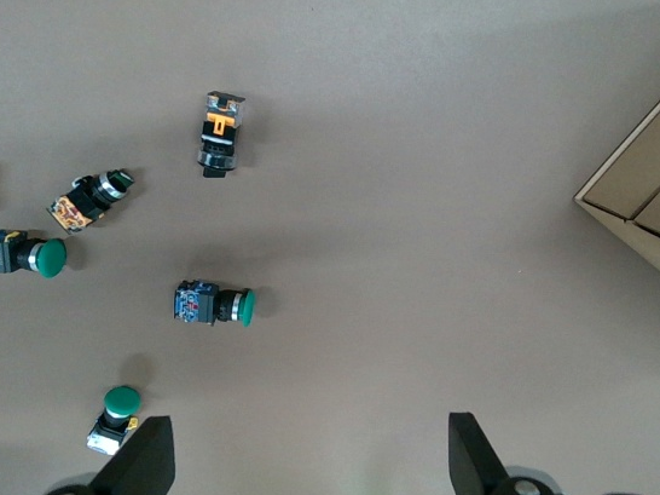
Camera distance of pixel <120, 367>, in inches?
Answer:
21in
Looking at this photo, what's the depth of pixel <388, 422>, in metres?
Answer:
0.57m
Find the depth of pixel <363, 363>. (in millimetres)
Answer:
538mm
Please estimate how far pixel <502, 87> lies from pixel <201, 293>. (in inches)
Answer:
14in
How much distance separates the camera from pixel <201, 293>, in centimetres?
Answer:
48cm
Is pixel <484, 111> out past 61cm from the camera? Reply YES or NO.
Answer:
NO
